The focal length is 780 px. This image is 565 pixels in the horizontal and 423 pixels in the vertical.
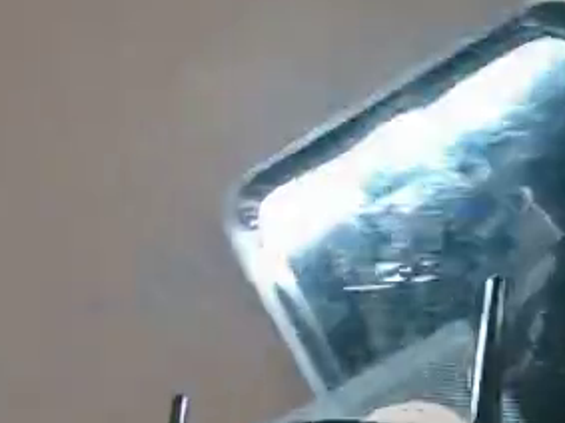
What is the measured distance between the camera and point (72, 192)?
467 millimetres

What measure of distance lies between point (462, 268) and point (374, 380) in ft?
0.243

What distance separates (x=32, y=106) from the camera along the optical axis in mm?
473

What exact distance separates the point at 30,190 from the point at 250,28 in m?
0.166

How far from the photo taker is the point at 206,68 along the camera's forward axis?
446 mm

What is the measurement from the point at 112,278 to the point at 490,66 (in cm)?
23.9

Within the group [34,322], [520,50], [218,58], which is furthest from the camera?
[34,322]

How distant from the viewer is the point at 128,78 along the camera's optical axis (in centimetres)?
45.8

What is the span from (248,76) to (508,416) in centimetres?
22.9

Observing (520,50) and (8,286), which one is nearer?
(520,50)

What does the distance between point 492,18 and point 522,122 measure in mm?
53

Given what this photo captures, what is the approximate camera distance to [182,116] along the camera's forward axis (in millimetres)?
449

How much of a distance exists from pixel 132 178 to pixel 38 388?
0.488ft

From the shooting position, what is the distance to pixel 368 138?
0.423m

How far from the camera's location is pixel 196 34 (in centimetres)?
44.7

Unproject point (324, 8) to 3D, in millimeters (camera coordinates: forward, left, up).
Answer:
(430, -21, 105)

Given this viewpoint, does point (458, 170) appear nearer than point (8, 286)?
Yes

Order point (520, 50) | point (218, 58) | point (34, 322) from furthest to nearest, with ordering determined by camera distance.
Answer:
point (34, 322) → point (218, 58) → point (520, 50)

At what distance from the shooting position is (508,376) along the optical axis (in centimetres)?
40.7

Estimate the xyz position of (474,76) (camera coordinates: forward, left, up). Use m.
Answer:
(0.410, -0.095, 0.066)

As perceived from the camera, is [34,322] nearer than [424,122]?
No

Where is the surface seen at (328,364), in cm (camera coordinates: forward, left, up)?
(42.8, -2.5, -8.5)

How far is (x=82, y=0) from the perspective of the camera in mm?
464
